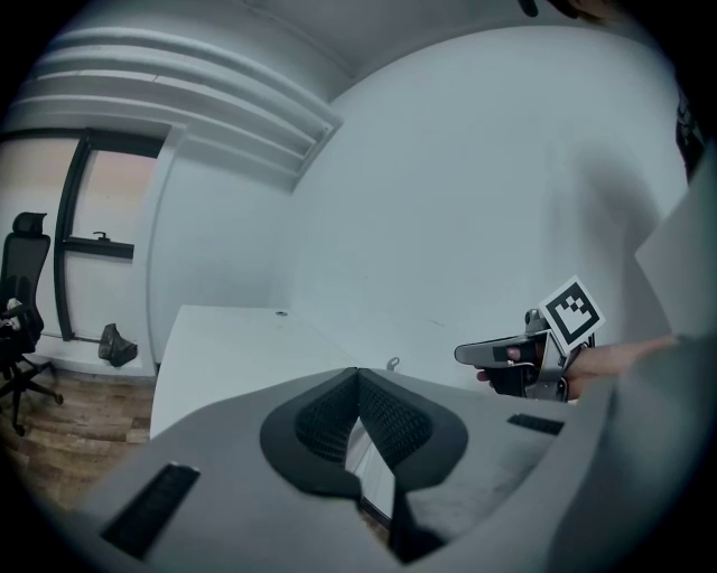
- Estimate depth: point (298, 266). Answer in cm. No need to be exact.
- It's about 101 cm away.
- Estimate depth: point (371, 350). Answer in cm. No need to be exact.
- It's about 57 cm away.
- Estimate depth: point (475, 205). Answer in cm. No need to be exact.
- It's about 38 cm away.
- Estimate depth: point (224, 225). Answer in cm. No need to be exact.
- It's about 100 cm away.
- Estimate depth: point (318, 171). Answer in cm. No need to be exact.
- It's about 100 cm away.
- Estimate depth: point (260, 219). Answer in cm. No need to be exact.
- It's about 117 cm away.
